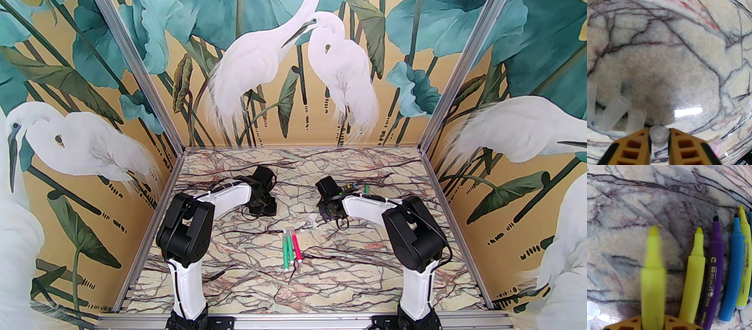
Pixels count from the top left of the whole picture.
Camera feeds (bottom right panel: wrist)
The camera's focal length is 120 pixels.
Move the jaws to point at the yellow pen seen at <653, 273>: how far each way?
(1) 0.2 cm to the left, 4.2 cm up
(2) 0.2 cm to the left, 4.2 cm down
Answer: 1
